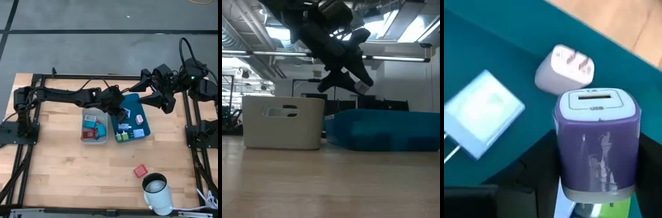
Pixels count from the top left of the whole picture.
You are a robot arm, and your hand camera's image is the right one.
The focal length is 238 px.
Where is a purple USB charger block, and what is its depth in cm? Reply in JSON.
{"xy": [597, 136], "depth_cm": 7.8}
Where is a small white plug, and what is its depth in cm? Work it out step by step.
Location: (565, 71)
Endpoints: (542, 62), (588, 84)
Apparent size = √((588 − 542)² + (84 − 62)²) = 51 px
True size ≈ 4.5 cm
Distance = focal length × true size ÷ apparent size = 238 × 4.5 ÷ 51 = 21.0 cm
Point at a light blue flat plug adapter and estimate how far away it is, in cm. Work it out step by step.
Location: (477, 113)
Endpoints: (448, 101), (492, 143)
Apparent size = √((492 − 448)² + (143 − 101)²) = 61 px
True size ≈ 4.5 cm
Distance = focal length × true size ÷ apparent size = 238 × 4.5 ÷ 61 = 17.6 cm
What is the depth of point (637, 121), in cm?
8.0
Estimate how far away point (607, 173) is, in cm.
8.2
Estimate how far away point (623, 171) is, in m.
0.083
